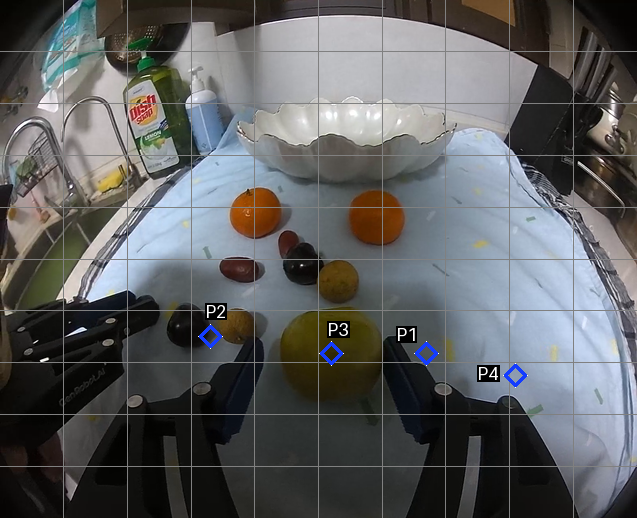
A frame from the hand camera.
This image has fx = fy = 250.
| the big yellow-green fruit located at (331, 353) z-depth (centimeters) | 9.2 |
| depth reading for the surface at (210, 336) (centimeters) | 14.3 |
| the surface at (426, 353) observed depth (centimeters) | 12.6 |
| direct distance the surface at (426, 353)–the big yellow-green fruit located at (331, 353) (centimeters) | 6.6 |
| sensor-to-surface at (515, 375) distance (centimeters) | 10.3 |
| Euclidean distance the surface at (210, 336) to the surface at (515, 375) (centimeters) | 19.3 |
